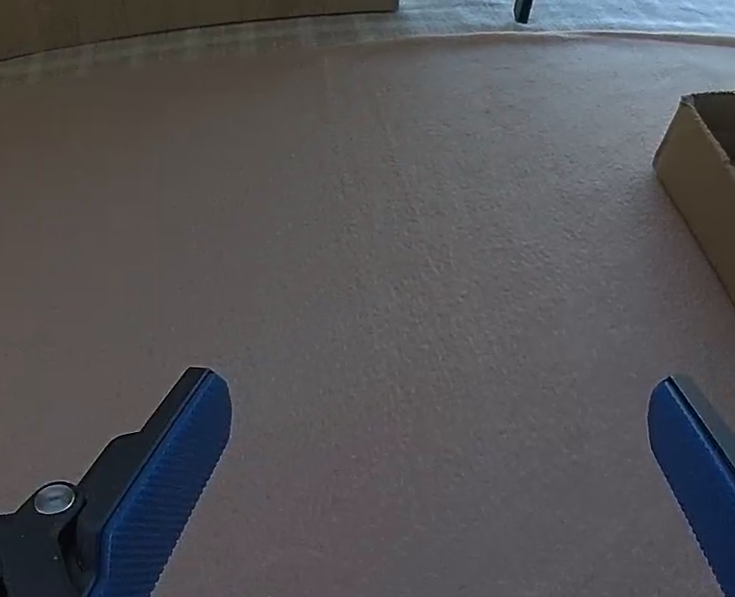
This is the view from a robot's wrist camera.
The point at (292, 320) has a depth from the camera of 31.2 centimetres.
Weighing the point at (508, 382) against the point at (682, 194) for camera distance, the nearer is the point at (508, 382).
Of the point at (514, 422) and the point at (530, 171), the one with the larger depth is the point at (530, 171).
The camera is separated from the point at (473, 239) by 34.4 centimetres.
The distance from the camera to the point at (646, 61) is 45.5 centimetres.
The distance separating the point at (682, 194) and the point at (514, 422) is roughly 19.8 centimetres.
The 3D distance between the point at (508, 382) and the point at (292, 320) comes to 11.6 centimetres.
